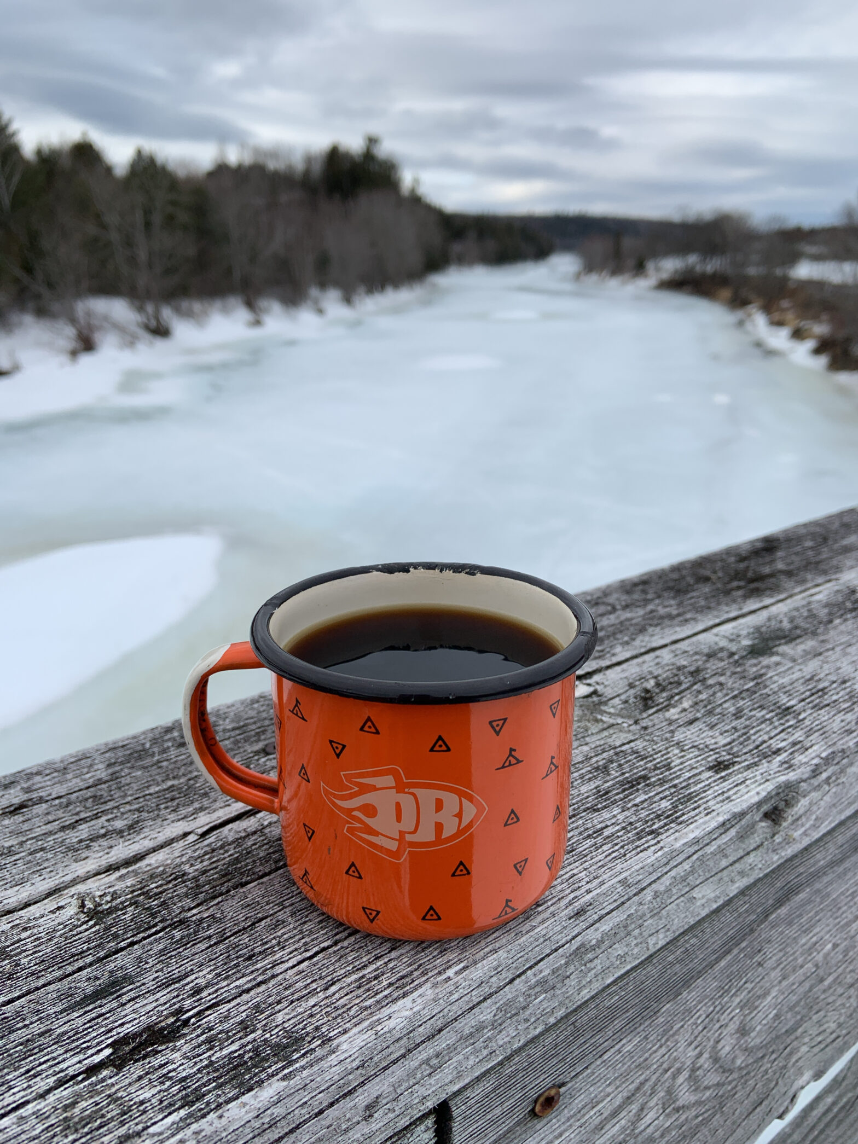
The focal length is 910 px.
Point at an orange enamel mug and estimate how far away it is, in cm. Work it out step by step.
Location: (410, 756)
Edge pixels: (272, 598), (533, 900)
Size in the image = √((533 − 272)² + (900 − 598)²) = 399 px
True size ≈ 10.2 cm
Distance from the camera = focal length × true size ÷ size in the image = 910 × 10.2 ÷ 399 = 23.3 cm
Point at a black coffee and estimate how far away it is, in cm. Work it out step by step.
Location: (423, 644)
Edge pixels: (286, 649), (558, 644)
Size in the image = √((558 − 286)² + (649 − 644)²) = 272 px
True size ≈ 7.9 cm
Distance from the camera = focal length × true size ÷ size in the image = 910 × 7.9 ÷ 272 = 26.4 cm
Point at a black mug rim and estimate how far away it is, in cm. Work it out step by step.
Location: (409, 687)
Edge pixels: (250, 643), (594, 646)
Size in the image = √((594 − 250)² + (646 − 643)²) = 344 px
True size ≈ 8.2 cm
Distance from the camera = focal length × true size ÷ size in the image = 910 × 8.2 ÷ 344 = 21.7 cm
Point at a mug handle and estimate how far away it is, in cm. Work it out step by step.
Location: (207, 738)
Edge pixels: (205, 656), (244, 802)
Size in the image = √((244 − 205)² + (802 − 656)²) = 151 px
True size ≈ 4.3 cm
Distance from the camera = focal length × true size ÷ size in the image = 910 × 4.3 ÷ 151 = 25.9 cm
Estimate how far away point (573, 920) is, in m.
0.262
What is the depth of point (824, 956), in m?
0.368
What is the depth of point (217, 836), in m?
0.293
